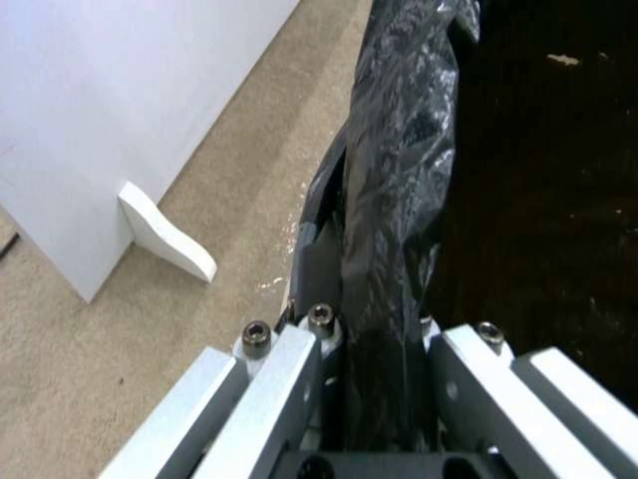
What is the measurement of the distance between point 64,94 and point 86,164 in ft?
0.237

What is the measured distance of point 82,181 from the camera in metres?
0.403

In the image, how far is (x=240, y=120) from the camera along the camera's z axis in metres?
0.691

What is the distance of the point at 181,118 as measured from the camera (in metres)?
0.553

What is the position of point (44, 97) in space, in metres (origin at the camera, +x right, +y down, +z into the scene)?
(-0.282, -0.110, 0.331)

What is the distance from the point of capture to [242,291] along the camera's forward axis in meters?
0.544

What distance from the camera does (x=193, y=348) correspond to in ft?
1.627

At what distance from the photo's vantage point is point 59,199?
38.0 cm

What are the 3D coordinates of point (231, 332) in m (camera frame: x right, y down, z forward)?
(-0.137, 0.111, 0.514)

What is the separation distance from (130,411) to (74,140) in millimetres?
279

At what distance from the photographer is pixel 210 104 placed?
625mm

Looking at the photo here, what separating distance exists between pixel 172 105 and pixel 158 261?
0.194 meters

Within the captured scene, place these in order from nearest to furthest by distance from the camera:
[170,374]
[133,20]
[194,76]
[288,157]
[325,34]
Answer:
[133,20], [170,374], [194,76], [288,157], [325,34]

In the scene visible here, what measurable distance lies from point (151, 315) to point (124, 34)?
30.0 cm

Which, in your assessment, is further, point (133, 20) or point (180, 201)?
point (180, 201)

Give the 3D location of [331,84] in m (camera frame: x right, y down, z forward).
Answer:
(0.033, -0.280, 0.785)

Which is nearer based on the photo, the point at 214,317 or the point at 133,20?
the point at 133,20

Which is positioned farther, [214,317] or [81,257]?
[214,317]

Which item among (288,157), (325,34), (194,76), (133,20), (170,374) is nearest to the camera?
(133,20)

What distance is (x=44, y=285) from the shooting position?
1.643 feet

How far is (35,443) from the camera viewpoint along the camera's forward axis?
0.421m

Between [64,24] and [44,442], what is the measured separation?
390mm

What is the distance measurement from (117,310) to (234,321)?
181mm
